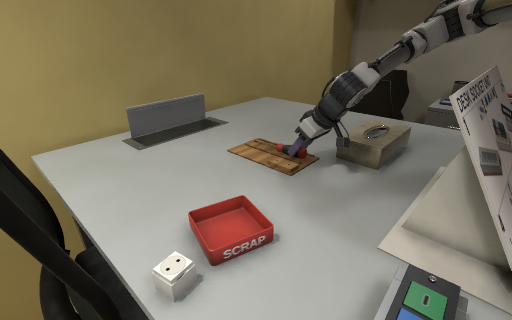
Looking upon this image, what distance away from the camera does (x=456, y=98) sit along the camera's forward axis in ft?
1.08

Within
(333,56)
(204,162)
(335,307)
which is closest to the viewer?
(335,307)

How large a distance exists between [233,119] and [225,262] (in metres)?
0.81

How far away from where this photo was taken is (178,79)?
1192mm

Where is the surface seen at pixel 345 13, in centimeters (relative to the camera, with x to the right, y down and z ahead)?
(68.5, -112.2, 205.4)

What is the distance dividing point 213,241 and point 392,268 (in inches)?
11.63

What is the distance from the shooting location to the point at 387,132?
31.24 inches

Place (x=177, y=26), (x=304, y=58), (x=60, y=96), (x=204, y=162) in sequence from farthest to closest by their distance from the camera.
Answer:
(x=304, y=58), (x=177, y=26), (x=60, y=96), (x=204, y=162)

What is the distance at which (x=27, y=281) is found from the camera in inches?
38.51

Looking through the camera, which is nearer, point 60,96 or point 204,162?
point 204,162

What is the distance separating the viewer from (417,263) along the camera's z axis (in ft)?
1.39

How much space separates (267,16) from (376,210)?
129.6 cm

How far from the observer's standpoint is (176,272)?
370mm

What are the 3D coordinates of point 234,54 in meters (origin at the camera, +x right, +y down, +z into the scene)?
(-0.111, -0.544, 1.382)

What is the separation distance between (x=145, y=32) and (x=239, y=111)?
1.648ft

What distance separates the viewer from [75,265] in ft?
1.20

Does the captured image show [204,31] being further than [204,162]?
Yes

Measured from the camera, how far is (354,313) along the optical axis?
13.92 inches

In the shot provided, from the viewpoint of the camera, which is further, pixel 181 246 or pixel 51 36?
pixel 51 36

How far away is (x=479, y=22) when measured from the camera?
597 millimetres

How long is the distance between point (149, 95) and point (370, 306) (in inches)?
42.10

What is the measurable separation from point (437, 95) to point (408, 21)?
57.5 centimetres

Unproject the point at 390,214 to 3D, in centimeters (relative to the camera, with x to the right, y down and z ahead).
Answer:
(27.2, 11.0, 54.3)
